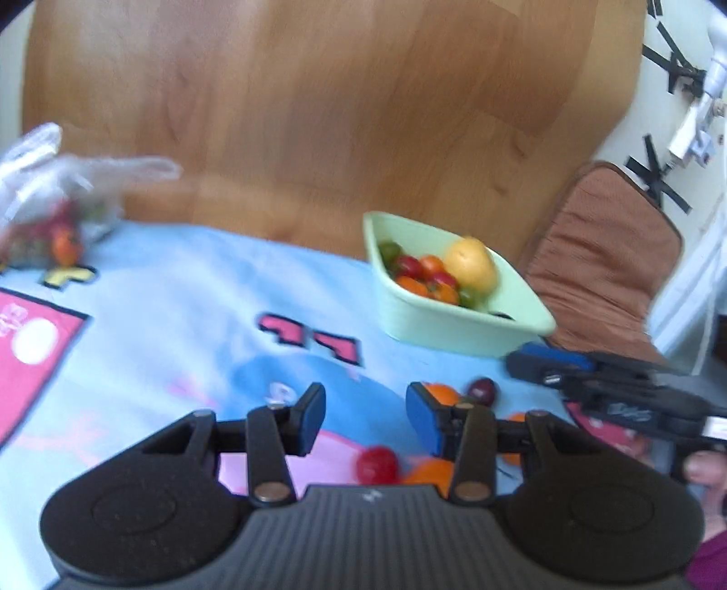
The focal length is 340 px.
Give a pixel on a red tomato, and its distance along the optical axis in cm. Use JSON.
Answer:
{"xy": [378, 458], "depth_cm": 16.3}

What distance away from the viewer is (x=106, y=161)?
216mm

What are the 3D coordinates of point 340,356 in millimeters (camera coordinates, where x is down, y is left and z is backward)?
(32, 23, -237)

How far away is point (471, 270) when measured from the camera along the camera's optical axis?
1.107 feet

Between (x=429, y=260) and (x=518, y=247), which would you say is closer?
(x=429, y=260)

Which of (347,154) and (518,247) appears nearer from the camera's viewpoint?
(347,154)

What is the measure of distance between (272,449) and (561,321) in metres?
0.417

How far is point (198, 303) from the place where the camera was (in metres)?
0.228

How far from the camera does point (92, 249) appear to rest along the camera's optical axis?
226mm

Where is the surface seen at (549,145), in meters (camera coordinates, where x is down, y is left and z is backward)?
(-0.194, -0.207, -0.322)

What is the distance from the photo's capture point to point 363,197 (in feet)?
1.203

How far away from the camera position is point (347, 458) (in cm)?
17.7

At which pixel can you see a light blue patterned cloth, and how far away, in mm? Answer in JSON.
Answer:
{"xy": [190, 290], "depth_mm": 235}

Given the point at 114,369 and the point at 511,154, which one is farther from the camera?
the point at 511,154

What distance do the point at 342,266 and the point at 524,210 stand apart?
9.76 inches

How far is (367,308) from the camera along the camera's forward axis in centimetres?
29.1

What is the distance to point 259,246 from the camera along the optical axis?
0.311 meters

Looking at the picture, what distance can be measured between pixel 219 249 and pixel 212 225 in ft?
0.180

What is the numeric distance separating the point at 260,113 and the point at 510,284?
32.2 centimetres
